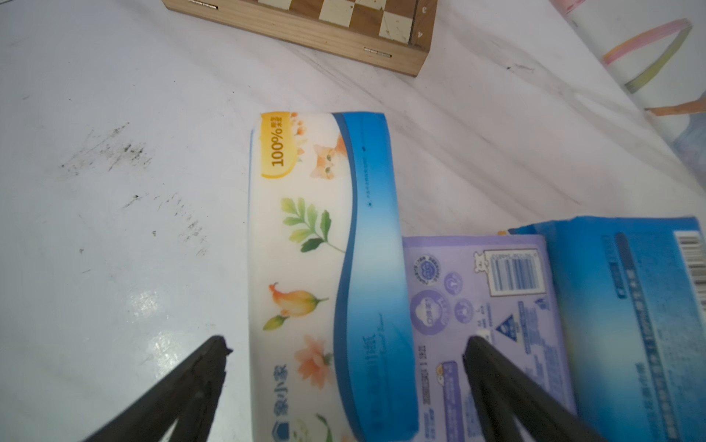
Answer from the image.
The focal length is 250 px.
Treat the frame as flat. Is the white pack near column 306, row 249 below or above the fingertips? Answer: Above.
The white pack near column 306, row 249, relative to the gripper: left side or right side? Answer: left
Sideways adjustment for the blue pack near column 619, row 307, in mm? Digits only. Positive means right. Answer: +147
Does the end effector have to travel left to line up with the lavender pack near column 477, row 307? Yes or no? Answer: No.
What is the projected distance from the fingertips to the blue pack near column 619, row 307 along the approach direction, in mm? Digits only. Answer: 36
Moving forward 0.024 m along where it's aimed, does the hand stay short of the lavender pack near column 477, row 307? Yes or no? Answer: Yes.
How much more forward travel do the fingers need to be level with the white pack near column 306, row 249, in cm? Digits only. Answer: 2.2
